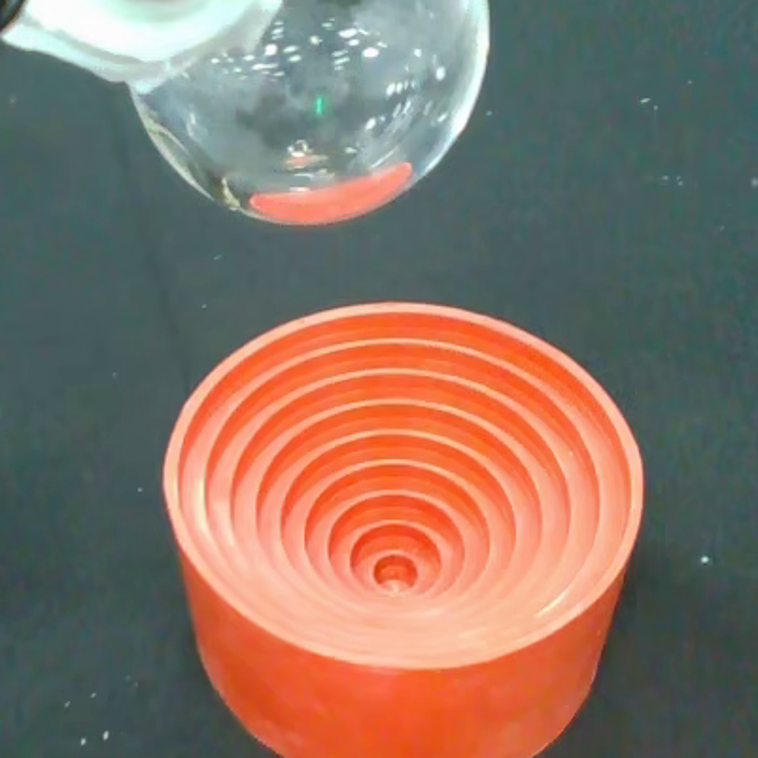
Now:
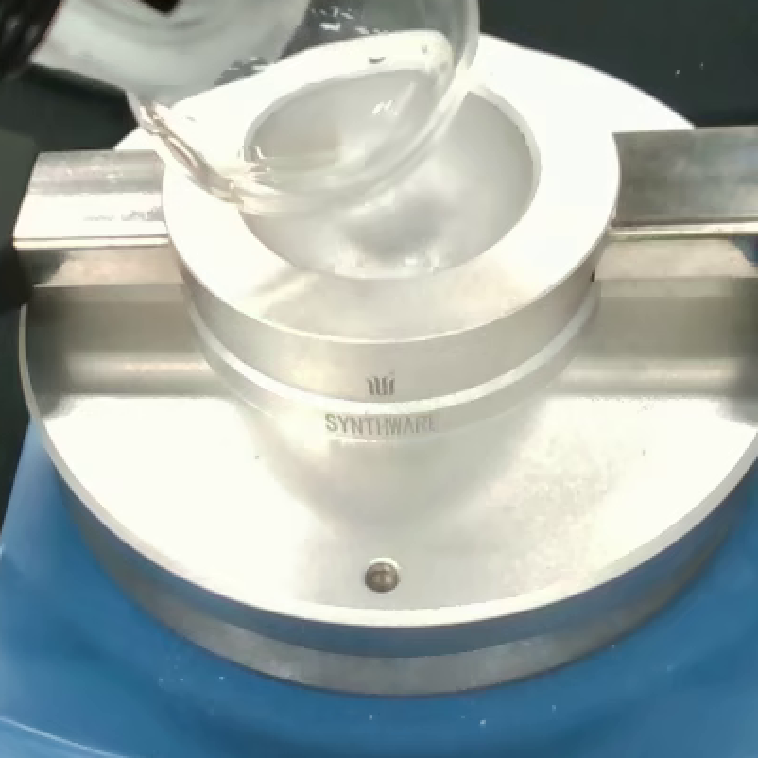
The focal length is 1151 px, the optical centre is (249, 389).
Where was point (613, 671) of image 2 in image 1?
out of view
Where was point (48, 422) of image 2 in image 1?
out of view
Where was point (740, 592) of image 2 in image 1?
out of view
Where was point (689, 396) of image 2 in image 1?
out of view
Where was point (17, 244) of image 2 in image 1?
out of view
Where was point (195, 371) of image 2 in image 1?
out of view
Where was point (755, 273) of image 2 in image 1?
out of view
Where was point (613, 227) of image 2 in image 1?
out of view
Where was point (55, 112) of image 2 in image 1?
out of view
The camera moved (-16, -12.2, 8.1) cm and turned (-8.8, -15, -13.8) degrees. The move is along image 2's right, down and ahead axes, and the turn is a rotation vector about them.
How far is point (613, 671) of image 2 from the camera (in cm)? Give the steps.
In image 1: out of view, so can't triangulate
Depth by eye ≈ 20.2 cm
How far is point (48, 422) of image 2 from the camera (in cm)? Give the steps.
In image 1: out of view, so can't triangulate
Depth by eye ≈ 20.8 cm
